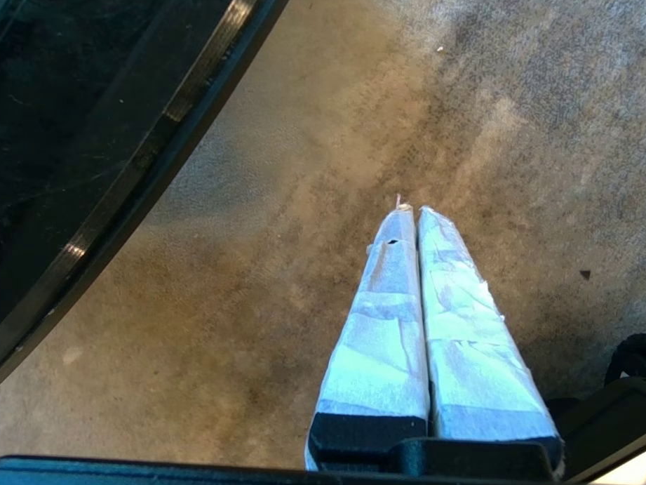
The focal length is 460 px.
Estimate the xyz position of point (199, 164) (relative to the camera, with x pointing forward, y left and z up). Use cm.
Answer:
(55.7, 14.5, 9.2)

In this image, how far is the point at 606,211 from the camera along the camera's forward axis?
1.690 feet

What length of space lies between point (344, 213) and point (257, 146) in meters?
0.129

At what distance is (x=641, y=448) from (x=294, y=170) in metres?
0.426

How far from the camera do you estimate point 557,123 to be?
20.05 inches

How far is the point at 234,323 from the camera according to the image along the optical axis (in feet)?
1.882

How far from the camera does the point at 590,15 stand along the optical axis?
19.37 inches

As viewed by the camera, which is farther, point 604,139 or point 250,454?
point 250,454

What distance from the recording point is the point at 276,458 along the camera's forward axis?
590mm

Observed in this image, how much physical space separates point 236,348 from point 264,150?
245 millimetres

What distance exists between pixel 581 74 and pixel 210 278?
504mm

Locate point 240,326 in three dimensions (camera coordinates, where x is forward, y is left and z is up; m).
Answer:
(0.574, 0.101, -0.104)

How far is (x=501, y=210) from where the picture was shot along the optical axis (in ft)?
1.731

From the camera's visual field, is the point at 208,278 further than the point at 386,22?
Yes

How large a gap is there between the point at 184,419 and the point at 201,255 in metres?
0.212

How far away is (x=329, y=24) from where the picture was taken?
1.716ft

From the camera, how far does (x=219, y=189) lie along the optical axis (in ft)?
1.827

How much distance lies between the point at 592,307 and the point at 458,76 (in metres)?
0.326

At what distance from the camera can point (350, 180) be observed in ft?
1.775

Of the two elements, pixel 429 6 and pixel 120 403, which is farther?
pixel 120 403

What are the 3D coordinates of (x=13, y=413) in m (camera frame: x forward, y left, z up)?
(0.613, 0.388, -0.216)
